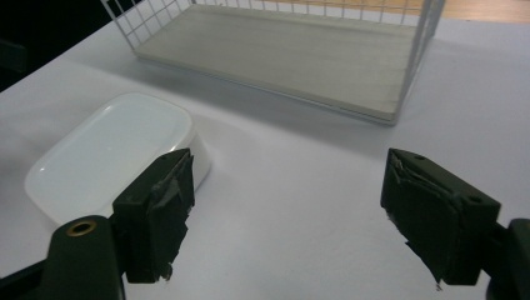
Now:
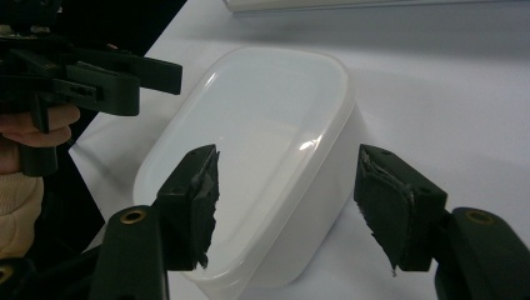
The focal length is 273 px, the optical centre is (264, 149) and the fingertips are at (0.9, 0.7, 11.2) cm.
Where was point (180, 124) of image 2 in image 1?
[78, 136]
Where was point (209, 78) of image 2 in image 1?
[106, 107]
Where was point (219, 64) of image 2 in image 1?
[115, 100]
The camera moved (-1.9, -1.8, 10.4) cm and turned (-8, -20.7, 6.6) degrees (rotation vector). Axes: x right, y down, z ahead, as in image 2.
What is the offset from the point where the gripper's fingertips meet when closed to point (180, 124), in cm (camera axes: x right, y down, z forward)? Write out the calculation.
In image 1: (78, 136)
Lens distortion: small, but the parallax is too slight for a reliable depth
Depth by eye ≈ 17.7 cm
Right of the camera = (x - centre x) * depth / focal length = (180 - 264) * 17.7 / 273 = -5.4 cm
Down from the camera = (y - centre y) * depth / focal length = (124 - 149) * 17.7 / 273 = -1.6 cm
Offset = (right, down, depth) - fingertips = (-5.4, -1.6, 17.7) - (0.9, 0.7, 11.2) = (-6.3, -2.3, 6.5) cm
Is that point where the fingertips would close? no
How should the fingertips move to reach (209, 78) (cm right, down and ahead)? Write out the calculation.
In image 1: (106, 107)
Lens distortion: small
Corrected for the turn = (106, 107) rotated by (8, 20.7, -6.6) degrees = (211, 86)
Shift in y = 86 - 78 = 8 px, too small to triangulate
Depth by eye ≈ 18.3 cm
Right of the camera = (x - centre x) * depth / focal length = (209 - 264) * 18.3 / 273 = -3.7 cm
Down from the camera = (y - centre y) * depth / focal length = (78 - 149) * 18.3 / 273 = -4.8 cm
Offset = (right, down, depth) - fingertips = (-3.7, -4.8, 18.3) - (0.9, 0.7, 11.2) = (-4.6, -5.5, 7.1) cm
Is that point where the fingertips would close? no
